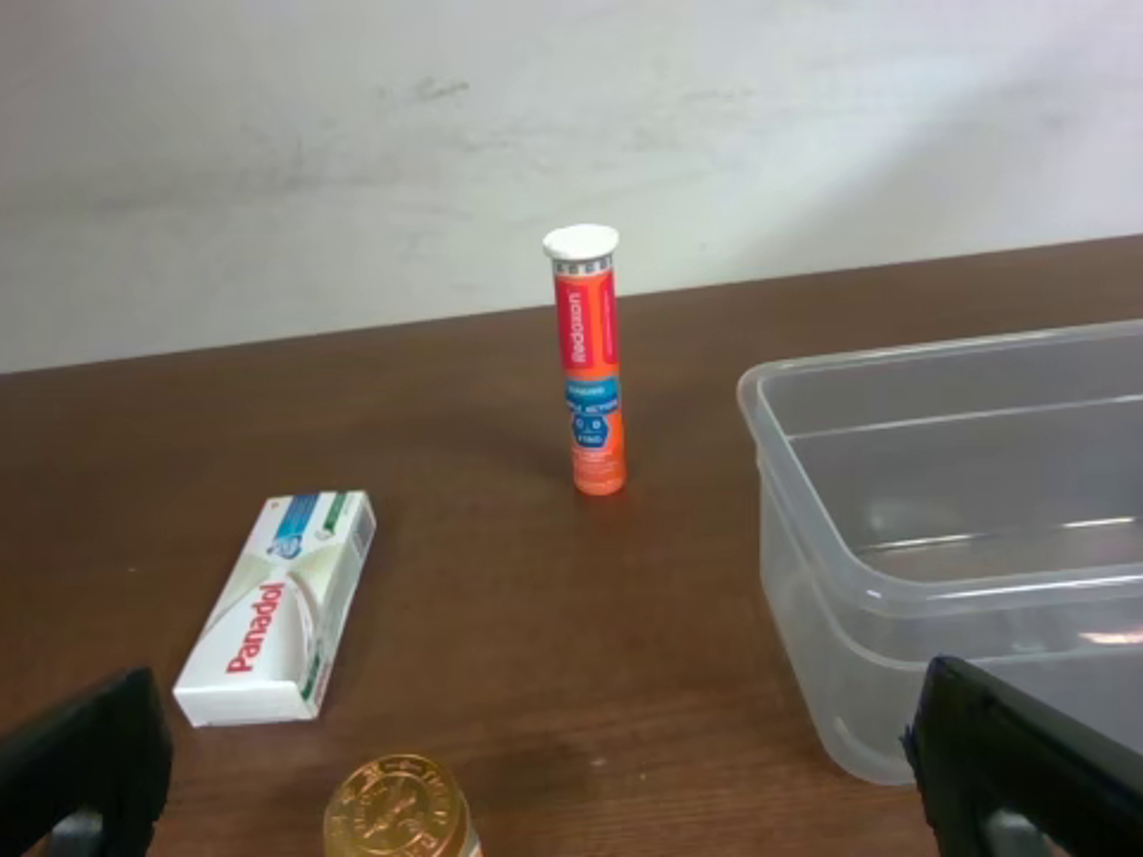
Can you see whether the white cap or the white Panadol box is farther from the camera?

The white cap

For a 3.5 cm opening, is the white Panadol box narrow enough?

Nope

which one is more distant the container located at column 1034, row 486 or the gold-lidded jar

The container

